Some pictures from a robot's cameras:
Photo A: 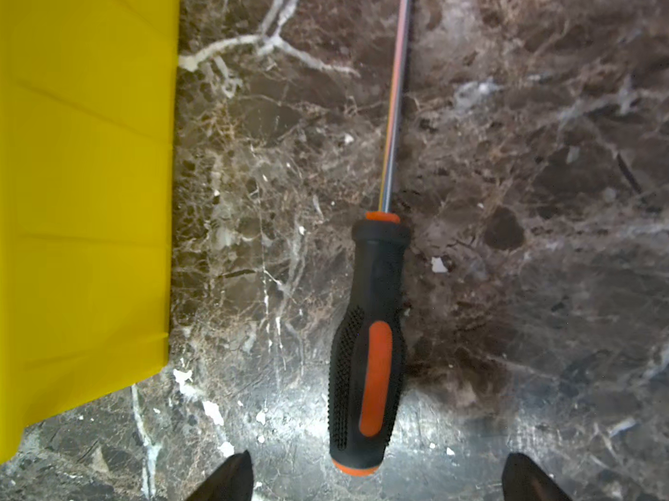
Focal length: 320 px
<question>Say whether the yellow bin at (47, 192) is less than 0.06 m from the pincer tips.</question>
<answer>no</answer>
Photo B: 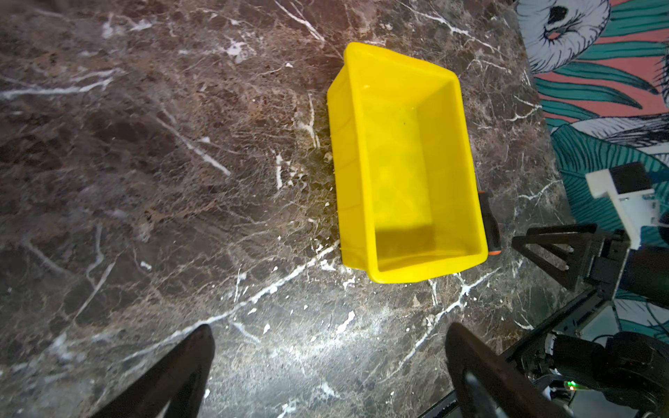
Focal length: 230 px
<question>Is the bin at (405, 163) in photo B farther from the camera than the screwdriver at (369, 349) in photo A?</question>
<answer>yes</answer>
